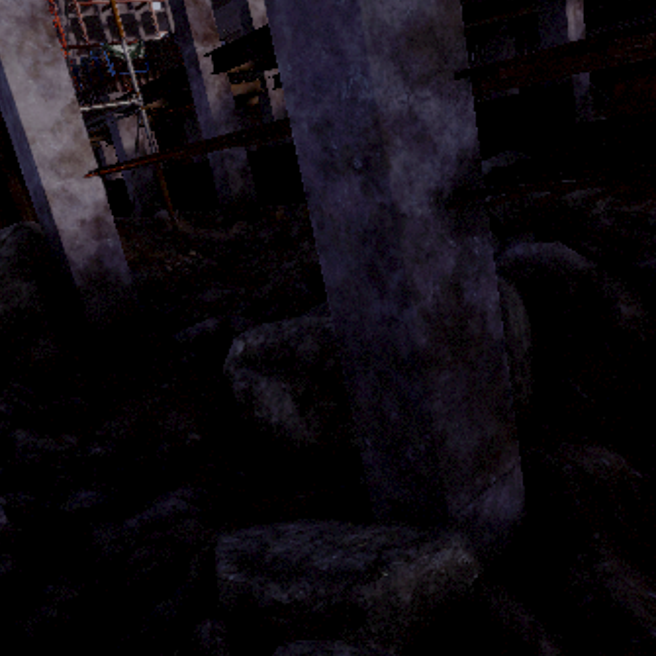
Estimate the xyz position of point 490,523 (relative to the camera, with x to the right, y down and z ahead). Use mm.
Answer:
(866, 1034, 3323)

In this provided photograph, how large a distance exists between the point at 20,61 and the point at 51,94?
0.39 metres

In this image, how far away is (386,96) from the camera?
2550 millimetres

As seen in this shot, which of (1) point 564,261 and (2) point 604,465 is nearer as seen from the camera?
(2) point 604,465

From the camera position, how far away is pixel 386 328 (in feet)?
9.71

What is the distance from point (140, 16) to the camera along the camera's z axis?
231ft

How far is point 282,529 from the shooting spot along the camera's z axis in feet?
10.3

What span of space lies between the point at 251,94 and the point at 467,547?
19958 millimetres

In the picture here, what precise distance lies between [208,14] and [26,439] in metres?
10.5

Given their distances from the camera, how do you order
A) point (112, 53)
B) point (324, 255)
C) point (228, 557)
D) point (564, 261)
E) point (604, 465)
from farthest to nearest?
point (112, 53) > point (564, 261) > point (604, 465) > point (324, 255) > point (228, 557)

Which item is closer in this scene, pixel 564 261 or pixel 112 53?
pixel 564 261

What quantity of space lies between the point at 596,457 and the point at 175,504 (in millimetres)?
2805

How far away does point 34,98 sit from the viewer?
6.27 metres

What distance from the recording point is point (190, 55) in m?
12.7

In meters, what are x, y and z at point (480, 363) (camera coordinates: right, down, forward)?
(0.77, 0.17, 3.12)

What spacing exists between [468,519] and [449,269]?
130 centimetres

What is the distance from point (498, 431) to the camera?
10.8 feet

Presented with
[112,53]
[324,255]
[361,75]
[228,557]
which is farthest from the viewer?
[112,53]

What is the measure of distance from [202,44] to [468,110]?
11.2 metres

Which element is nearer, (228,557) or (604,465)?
(228,557)

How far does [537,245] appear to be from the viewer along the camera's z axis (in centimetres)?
655

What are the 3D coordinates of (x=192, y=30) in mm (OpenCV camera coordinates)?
(-2660, -5914, 12406)

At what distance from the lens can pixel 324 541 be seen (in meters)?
2.91
